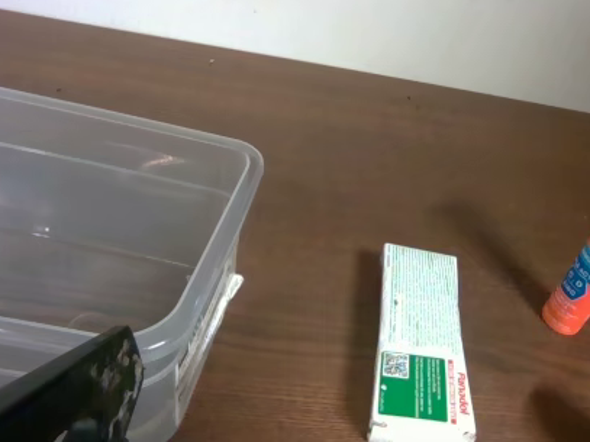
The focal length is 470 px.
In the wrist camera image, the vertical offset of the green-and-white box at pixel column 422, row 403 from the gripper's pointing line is twelve centimetres down.
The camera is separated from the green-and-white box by twenty-three centimetres.
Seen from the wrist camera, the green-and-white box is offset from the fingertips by three centimetres to the right.
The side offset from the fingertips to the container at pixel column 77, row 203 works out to seventeen centimetres to the left.
